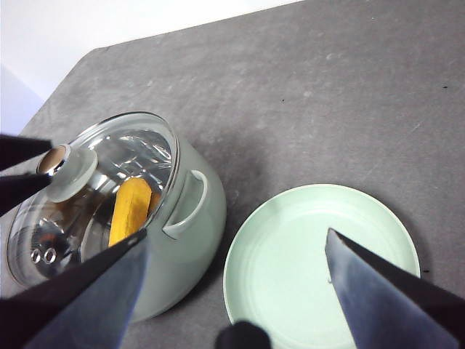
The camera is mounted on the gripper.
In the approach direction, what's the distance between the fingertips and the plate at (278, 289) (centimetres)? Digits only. 17.5
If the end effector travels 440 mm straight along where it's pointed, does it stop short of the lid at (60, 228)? Nope
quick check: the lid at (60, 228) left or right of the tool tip left
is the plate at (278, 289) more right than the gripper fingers Yep
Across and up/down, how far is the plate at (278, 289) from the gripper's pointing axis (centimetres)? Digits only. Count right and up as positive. 4.5, -17.7
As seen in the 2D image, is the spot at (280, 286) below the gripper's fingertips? Yep
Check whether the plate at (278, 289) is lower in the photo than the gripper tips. Yep
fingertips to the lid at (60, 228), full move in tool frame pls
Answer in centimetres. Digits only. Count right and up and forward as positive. -22.8, -14.7, 25.5
